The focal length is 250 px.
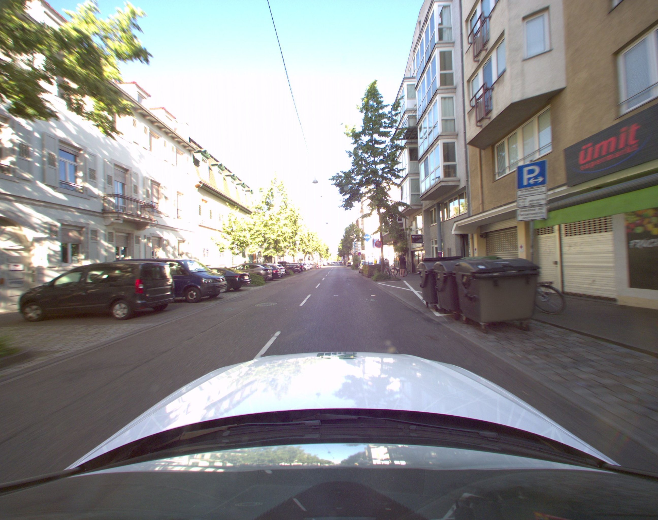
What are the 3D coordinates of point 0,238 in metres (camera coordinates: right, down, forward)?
(-12.51, -0.75, 9.23)

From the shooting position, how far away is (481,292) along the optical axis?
15.7ft

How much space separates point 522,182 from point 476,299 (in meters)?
3.58

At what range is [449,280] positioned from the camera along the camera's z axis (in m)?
5.96

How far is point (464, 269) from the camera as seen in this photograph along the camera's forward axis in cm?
519

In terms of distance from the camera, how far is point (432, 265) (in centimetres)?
692

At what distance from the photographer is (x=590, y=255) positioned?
7.60 m

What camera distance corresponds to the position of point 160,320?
7.31 meters

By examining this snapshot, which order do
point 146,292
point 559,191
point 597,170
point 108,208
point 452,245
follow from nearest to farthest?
1. point 597,170
2. point 559,191
3. point 146,292
4. point 108,208
5. point 452,245

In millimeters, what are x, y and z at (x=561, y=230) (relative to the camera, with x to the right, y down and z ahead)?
(7914, -942, 8540)

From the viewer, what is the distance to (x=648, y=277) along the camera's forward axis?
585cm

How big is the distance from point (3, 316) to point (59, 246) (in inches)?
139

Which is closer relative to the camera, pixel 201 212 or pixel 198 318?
pixel 198 318

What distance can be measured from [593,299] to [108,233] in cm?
2081

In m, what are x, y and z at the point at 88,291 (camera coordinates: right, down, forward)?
(-7.59, 1.00, 7.64)

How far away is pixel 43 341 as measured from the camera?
18.0 ft

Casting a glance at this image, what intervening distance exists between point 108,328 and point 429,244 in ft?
64.9

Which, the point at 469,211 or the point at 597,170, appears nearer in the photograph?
the point at 597,170

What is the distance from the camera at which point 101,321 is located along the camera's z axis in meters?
7.40

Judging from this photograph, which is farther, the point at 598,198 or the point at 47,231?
the point at 47,231

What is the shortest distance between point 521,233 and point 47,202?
19783 millimetres

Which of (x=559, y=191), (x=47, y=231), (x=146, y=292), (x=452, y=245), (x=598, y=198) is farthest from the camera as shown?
(x=452, y=245)

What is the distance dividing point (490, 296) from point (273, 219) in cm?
2730
